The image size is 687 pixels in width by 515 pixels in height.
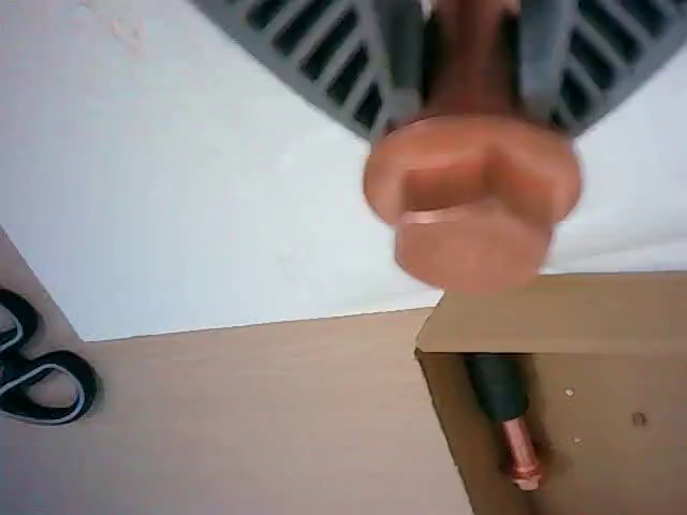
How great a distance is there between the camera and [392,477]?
30.8 cm

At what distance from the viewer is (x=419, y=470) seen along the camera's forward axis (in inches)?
12.07

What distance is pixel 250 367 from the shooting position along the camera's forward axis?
30.3 cm

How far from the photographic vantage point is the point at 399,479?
1.008ft

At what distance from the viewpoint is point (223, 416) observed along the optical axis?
0.310m

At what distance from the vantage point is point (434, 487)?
0.306 meters

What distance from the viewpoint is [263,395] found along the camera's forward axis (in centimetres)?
30.7

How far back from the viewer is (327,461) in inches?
12.26
